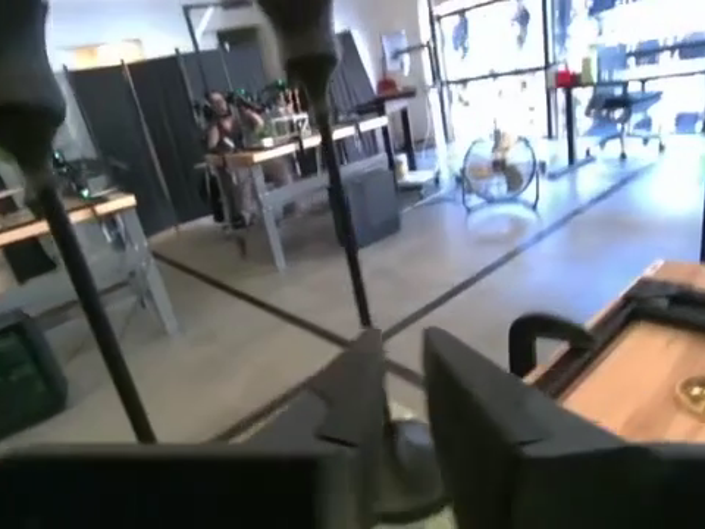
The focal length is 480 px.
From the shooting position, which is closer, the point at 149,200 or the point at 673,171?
the point at 673,171

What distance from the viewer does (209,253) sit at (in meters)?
4.29

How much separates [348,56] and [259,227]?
1611mm

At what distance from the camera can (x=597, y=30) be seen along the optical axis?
416.3cm

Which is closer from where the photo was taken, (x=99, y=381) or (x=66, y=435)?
(x=66, y=435)

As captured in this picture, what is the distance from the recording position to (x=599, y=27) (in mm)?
4139

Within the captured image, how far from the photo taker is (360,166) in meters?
3.67

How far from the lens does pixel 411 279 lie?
2.91 m

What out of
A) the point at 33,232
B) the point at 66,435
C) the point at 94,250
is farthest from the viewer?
the point at 94,250

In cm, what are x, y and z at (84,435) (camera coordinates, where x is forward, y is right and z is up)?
(205.6, -116.1, -74.1)

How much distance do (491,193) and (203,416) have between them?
115.13 inches

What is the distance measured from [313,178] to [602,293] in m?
2.15

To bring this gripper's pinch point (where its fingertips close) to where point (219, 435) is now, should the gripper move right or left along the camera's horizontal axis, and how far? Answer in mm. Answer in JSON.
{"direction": "left", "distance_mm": 538}

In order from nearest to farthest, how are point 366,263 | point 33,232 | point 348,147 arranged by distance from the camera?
point 33,232
point 366,263
point 348,147

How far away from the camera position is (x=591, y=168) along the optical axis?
4.42m

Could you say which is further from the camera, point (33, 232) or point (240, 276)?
point (240, 276)

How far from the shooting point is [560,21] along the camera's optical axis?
4.35 metres

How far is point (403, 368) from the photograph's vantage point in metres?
2.06

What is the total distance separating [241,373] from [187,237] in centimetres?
285.6

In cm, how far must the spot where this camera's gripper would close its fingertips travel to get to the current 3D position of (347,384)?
3.6

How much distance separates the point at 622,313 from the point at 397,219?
129.04 inches

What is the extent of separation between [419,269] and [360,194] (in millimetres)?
869

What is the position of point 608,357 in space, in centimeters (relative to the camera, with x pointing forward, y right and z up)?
(54.1, 29.7, -10.8)

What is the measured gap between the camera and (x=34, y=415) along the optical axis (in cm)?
222.9

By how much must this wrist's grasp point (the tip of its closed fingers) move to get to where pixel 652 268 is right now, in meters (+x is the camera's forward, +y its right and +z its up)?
(0.598, 0.443, 0.015)

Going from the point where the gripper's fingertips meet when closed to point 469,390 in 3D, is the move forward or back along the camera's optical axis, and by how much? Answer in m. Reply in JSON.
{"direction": "back", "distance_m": 0.036}

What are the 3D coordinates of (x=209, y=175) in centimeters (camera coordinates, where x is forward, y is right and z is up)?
(413.1, -123.6, 76.7)
